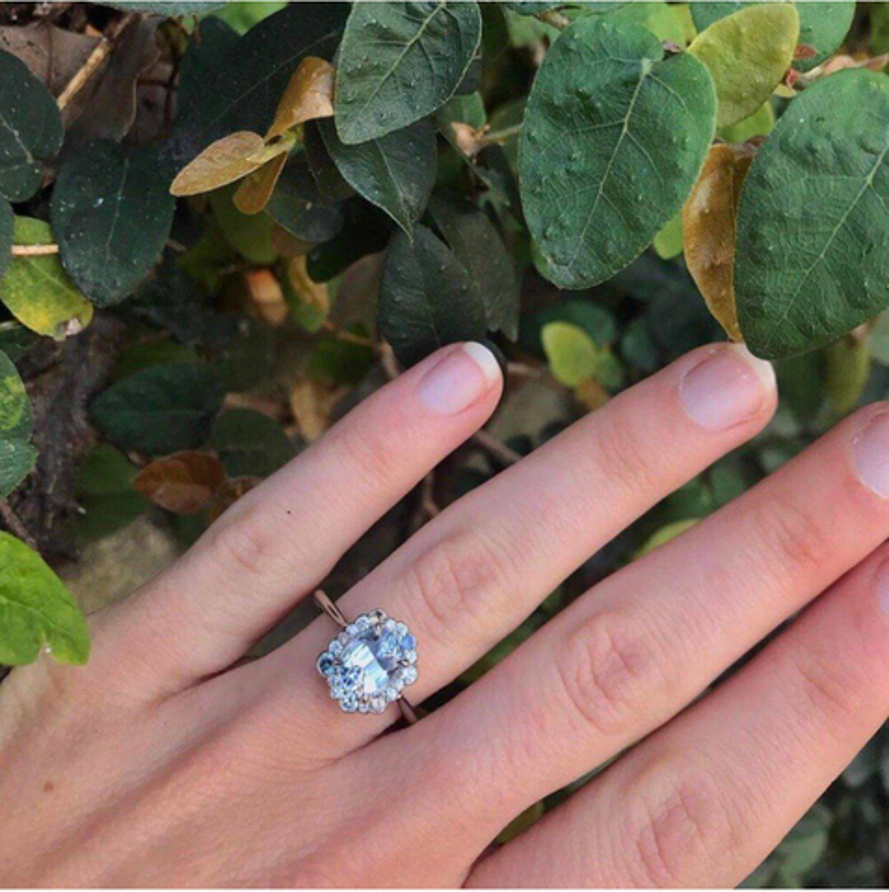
The segment joining the twig at [93, 62] and the yellowing leaf at [716, 231] has a length of 9.3 cm.
Relative to the camera, the yellowing leaf at [716, 231] sits at a depth of 19.3 cm.
Between the point at [211, 573] and the large green leaf at [610, 147], the one closer to the camera is the large green leaf at [610, 147].
